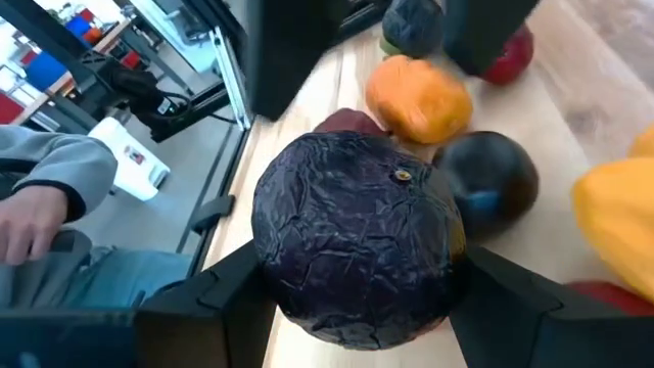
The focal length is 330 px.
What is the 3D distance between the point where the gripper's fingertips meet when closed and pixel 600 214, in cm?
8.5

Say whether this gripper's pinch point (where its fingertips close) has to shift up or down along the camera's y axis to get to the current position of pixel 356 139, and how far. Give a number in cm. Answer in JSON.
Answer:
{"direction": "up", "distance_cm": 3.1}

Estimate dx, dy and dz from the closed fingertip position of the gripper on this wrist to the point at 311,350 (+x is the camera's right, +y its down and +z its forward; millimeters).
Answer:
(-20, 82, 96)

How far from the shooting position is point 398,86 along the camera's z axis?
0.794ft

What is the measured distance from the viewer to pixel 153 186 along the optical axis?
2663mm

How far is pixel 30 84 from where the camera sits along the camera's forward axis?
218.6cm

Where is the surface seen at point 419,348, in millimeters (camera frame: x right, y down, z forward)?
(48, 84, 172)

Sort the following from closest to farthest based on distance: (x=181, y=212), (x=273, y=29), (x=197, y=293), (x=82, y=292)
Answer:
(x=197, y=293) → (x=273, y=29) → (x=82, y=292) → (x=181, y=212)

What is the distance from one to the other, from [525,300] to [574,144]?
17.7 cm

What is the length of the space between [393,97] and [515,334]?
20.0 centimetres

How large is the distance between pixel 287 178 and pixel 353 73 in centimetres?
34.7

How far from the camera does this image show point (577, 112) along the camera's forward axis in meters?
0.206

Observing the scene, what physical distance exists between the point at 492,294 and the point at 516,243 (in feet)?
0.409

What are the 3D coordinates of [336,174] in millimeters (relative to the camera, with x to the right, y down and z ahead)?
(2, -3, 81)

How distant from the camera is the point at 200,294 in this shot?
6.3 cm

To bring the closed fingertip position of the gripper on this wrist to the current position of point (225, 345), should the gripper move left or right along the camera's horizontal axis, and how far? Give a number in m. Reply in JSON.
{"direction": "left", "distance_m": 0.029}

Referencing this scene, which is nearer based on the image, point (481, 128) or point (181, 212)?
point (481, 128)

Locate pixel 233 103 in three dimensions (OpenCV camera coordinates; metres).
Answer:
(-0.134, -0.119, 0.473)

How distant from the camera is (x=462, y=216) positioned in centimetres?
17.2

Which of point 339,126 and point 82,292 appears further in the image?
point 82,292

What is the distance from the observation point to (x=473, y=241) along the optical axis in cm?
18.4

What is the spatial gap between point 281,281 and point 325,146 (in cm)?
3.6

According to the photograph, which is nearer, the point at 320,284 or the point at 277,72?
the point at 320,284

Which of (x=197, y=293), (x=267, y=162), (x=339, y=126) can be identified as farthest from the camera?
(x=267, y=162)

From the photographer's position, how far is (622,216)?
0.107m

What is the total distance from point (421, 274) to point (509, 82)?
0.764 ft

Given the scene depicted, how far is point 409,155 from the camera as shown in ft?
0.297
